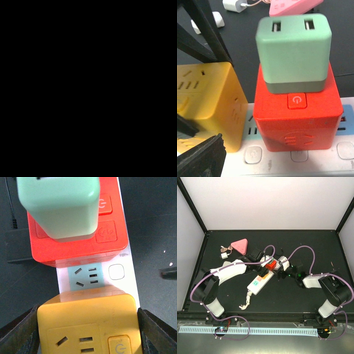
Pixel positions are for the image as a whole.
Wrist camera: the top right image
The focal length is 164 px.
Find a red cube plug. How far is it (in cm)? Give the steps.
Pixel: (297, 121)
Opposite edges: (254, 108), (342, 105)
Size in pixels = √((342 - 254)² + (108 - 105)²) = 88 px
Real size ≈ 5.8 cm
Depth = focal length × real size / size in pixels = 164 × 5.8 / 88 = 10.8 cm
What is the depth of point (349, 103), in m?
0.175
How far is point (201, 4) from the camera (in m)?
0.118
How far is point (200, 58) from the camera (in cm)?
14.7
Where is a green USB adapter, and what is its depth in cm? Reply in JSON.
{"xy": [293, 54], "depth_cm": 9.0}
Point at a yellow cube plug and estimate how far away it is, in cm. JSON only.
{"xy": [201, 99], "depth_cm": 11.6}
